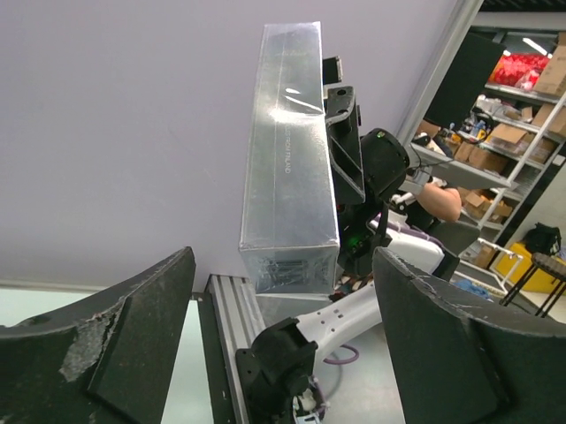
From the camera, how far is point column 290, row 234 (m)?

Estimated at 0.130 metres.

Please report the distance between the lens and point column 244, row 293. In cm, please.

76.0 centimetres or so.

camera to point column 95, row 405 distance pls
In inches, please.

The camera is 2.9 inches from point column 95, row 405.

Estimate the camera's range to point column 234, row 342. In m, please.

Roughly 0.628 metres.

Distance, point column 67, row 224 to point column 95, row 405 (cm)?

Close to 64.4 centimetres.

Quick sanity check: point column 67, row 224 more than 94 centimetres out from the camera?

no

